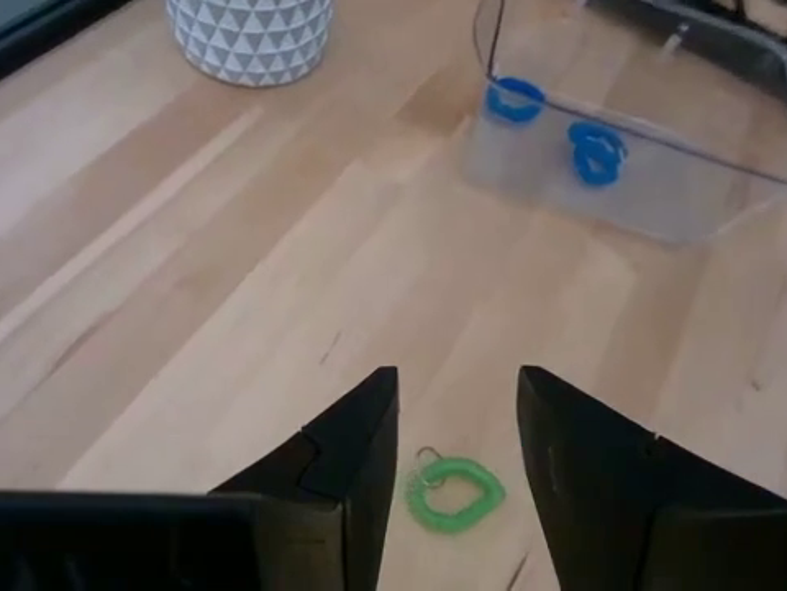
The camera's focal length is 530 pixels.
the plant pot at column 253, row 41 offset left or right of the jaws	Left: 11.7 cm
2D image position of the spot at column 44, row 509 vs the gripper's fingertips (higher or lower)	Lower
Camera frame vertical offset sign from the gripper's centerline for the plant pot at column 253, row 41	Up
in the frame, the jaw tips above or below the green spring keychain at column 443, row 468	Above
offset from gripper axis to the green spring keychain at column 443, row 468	Right: 1.8 cm, then down: 14.8 cm
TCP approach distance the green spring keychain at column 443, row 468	16.8 cm
